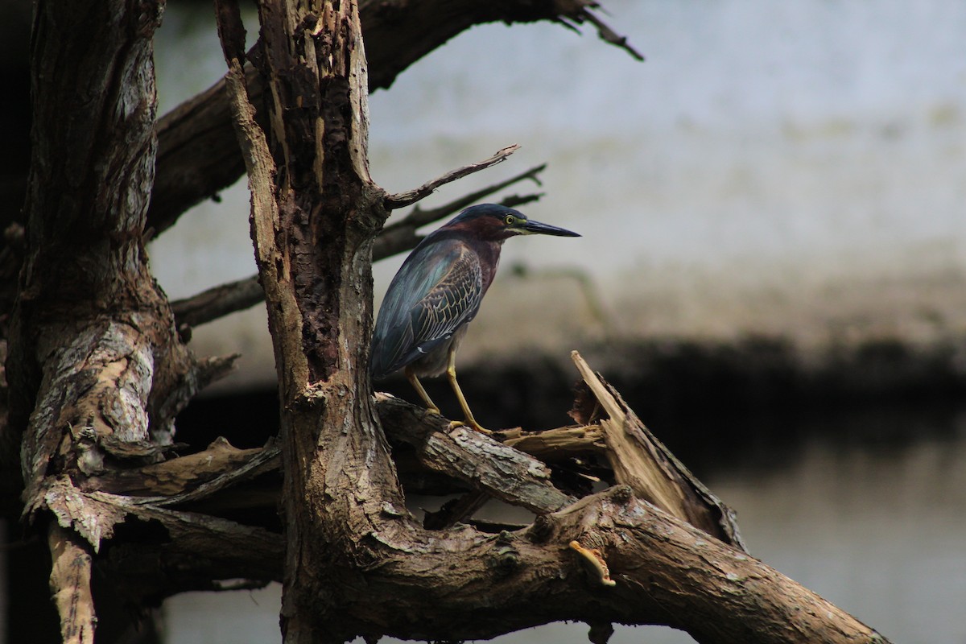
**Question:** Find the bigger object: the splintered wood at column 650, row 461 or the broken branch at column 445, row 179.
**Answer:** the splintered wood

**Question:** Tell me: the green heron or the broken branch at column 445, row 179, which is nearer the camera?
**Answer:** the broken branch

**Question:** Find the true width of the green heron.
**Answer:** approx. 0.10 m

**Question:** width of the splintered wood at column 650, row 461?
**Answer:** approx. 0.06 m

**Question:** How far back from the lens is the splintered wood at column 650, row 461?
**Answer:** approx. 1.41 m

